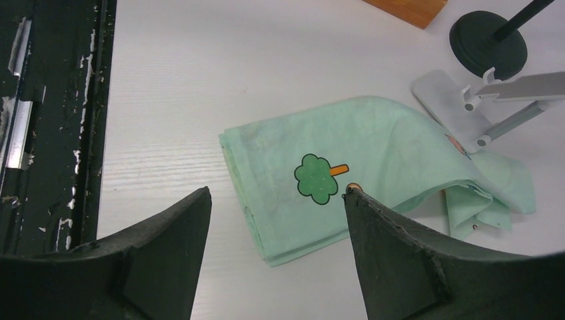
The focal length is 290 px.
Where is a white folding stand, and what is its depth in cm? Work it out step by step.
Location: (448, 100)
Edges: (488, 71), (490, 141)
Apparent span = sqrt((490 - 488)^2 + (141 - 71)^2) = 70 px
Real span ≈ 8.1 cm
Depth = focal length * real span / apparent span = 290 * 8.1 / 70 = 33.6 cm
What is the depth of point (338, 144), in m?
0.314
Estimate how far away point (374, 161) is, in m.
0.310
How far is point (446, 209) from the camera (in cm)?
32.0
